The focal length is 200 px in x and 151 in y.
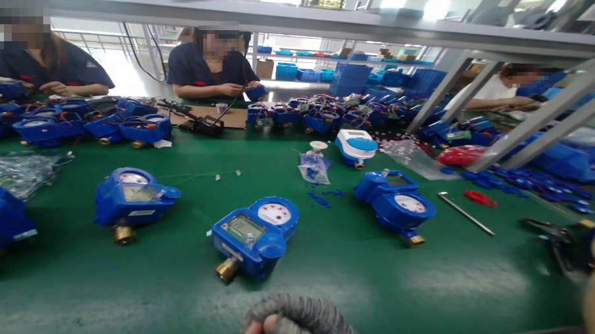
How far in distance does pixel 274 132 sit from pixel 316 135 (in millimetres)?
172

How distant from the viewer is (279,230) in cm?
31.6

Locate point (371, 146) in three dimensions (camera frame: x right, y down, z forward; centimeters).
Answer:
(21.9, -8.6, 64.8)

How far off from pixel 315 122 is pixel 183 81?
830 mm

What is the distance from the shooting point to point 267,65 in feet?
13.929

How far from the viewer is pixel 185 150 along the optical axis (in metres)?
0.661

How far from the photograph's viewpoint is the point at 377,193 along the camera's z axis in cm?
46.9

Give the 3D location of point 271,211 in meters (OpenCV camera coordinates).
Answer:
(-0.049, 0.104, 0.376)

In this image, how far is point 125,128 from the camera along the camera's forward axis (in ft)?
1.796

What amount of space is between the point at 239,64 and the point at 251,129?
705mm

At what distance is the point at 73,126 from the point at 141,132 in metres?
0.211

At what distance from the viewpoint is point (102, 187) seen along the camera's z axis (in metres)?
0.352

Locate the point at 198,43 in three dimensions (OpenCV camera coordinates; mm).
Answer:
(-479, -797, 849)

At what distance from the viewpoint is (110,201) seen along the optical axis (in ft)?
1.041

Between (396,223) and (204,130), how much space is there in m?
0.721

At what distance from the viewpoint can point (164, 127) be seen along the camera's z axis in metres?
0.608

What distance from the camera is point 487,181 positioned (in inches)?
30.33
